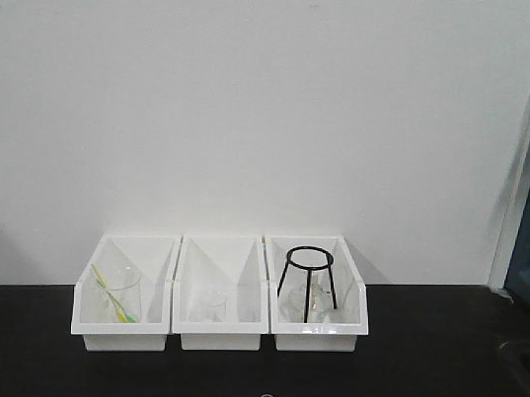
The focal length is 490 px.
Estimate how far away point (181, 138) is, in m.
0.879
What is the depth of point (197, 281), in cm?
98.3
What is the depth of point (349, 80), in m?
0.838
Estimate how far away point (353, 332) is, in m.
0.773
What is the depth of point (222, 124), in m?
0.871
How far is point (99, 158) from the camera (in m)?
0.890
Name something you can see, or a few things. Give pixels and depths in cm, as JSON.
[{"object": "yellow green stirring stick", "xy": [122, 313], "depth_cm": 86.7}, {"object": "clear glass beaker", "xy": [125, 281], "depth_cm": 97.1}, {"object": "small glass flask", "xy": [212, 309], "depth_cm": 89.7}, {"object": "black wire tripod stand", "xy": [290, 263], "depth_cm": 95.5}, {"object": "grey pegboard drying rack", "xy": [527, 281], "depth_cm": 92.4}, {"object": "clear glass erlenmeyer flask", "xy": [311, 302], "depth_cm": 87.0}]
